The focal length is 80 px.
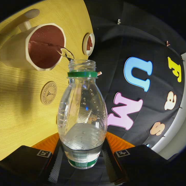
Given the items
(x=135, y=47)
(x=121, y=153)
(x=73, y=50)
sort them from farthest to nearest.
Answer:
1. (x=135, y=47)
2. (x=73, y=50)
3. (x=121, y=153)

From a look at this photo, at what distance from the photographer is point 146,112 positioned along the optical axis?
0.684 m

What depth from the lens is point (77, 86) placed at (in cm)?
8.6

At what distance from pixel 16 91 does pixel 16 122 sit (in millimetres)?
95

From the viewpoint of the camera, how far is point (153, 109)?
681mm

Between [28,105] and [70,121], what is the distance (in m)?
0.183

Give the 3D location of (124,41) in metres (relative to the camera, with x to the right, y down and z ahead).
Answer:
(0.339, -0.605, 0.676)

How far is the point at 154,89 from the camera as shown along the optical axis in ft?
2.204

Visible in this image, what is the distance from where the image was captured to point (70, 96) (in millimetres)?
85

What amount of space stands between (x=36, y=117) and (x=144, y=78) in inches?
33.19

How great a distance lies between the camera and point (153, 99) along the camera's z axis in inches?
26.63

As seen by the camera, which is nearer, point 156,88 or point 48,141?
point 48,141

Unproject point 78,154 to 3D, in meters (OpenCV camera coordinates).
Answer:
(-0.016, 0.091, 0.081)

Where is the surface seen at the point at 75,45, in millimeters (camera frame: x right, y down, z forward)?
(-83, -293, 380)

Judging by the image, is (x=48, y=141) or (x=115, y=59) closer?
(x=48, y=141)

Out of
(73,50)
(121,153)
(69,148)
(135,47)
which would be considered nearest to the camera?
(121,153)

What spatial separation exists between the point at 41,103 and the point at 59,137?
184mm

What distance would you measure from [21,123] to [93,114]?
0.217 m

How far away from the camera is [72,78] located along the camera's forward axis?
88 millimetres

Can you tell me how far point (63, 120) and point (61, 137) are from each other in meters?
0.030

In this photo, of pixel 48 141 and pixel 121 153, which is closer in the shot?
pixel 121 153

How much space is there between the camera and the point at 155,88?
671mm

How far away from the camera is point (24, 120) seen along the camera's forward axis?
0.547 ft
